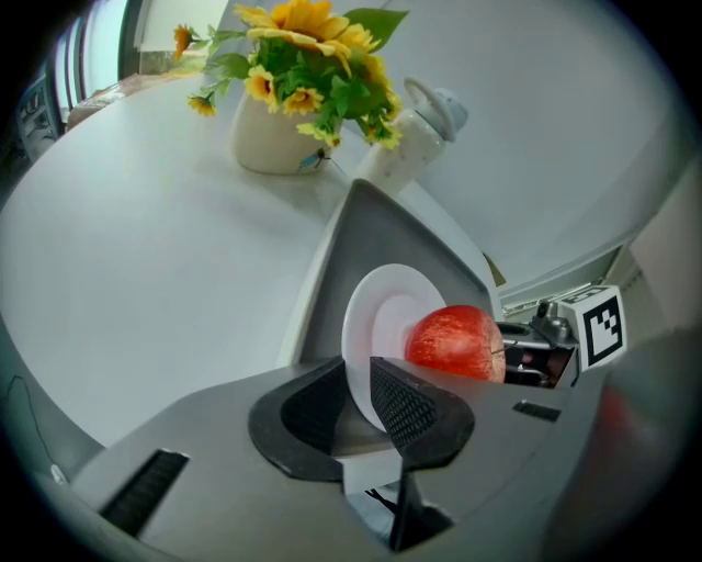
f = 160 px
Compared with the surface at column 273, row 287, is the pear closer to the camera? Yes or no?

not in the image

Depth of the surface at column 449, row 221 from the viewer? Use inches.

17.6 inches

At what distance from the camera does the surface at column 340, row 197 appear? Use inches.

7.8 inches

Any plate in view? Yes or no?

yes

